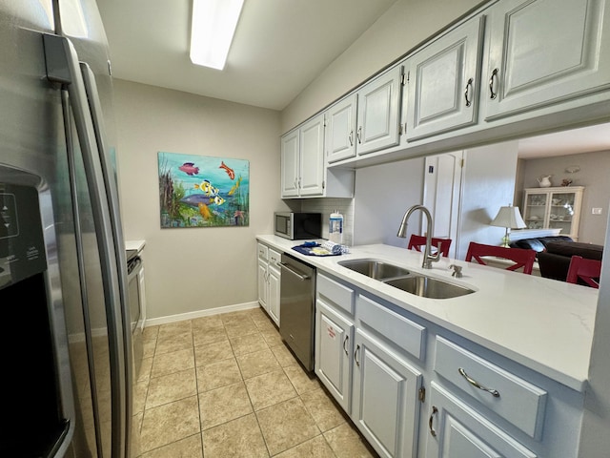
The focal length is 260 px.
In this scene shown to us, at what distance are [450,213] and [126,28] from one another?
359 cm

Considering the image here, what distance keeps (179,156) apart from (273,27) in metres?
1.61

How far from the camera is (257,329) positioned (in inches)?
108

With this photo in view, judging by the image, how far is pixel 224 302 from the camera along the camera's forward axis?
3.15 metres

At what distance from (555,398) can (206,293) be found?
119 inches

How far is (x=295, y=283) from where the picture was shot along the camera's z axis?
81.5 inches

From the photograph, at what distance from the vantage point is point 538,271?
3.28 m

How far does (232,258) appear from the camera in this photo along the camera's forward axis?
314cm

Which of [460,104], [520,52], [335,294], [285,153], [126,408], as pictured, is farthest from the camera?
[285,153]

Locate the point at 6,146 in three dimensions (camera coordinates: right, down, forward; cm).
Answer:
(-38, -10, 32)

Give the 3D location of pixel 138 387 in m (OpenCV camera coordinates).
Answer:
(-1.22, 1.17, 1.88)

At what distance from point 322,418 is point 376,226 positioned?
1.66 m

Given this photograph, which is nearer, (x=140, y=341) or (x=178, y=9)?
(x=178, y=9)

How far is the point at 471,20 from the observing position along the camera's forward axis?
1170 millimetres

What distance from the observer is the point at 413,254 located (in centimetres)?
214

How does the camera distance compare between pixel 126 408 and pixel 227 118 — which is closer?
pixel 126 408

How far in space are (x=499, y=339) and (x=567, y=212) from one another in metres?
7.56

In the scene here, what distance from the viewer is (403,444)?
3.77 feet

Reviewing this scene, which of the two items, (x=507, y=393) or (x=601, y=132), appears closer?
(x=507, y=393)

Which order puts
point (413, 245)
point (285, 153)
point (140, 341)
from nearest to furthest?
point (140, 341), point (413, 245), point (285, 153)

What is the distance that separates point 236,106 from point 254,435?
10.2ft

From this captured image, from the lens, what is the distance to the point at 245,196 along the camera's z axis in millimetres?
3115

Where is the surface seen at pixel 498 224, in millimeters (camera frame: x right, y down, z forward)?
(2571, -57, 3383)
